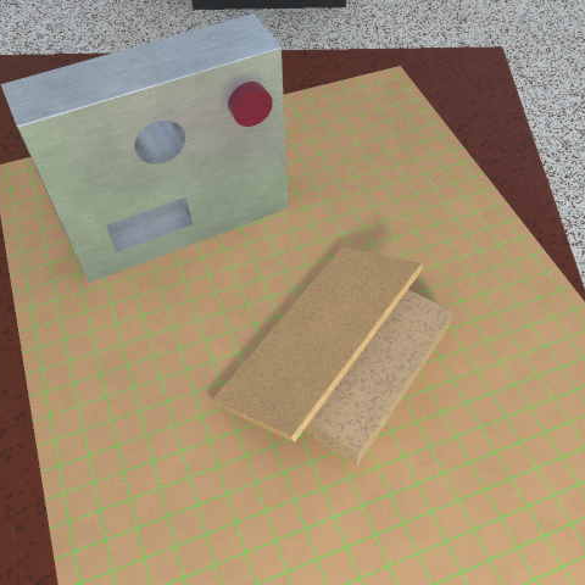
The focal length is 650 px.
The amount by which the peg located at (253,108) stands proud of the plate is 1 cm.
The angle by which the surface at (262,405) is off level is 21 degrees.
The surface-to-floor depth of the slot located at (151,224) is 2 cm.
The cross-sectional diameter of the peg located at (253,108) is 3 cm.
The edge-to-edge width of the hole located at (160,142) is 4 cm.
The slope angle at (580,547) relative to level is 0 degrees.
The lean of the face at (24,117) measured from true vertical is 88 degrees.
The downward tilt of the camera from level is 54 degrees.
